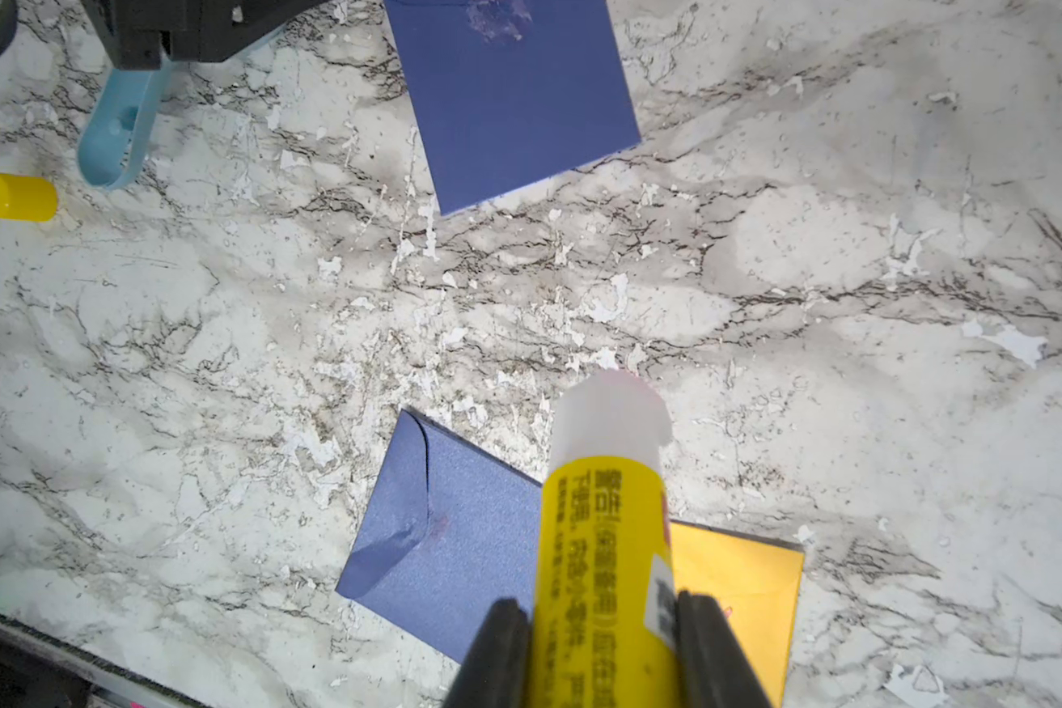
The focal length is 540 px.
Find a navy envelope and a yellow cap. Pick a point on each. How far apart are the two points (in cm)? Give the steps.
Navy envelope: at (496, 2), depth: about 27.4 cm
Yellow cap: at (15, 197), depth: about 32.2 cm
Difference in the image plane: about 30.6 cm
Depth difference = 32.2 - 27.4 = 4.8 cm
Total distance = sqrt(difference in the image plane^2 + depth difference^2) = sqrt(30.6^2 + 4.8^2) = 31.0 cm
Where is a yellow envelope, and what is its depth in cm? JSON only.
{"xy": [743, 568], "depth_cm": 26.5}
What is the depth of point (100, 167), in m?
0.29
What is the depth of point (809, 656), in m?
0.26
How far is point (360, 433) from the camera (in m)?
0.31
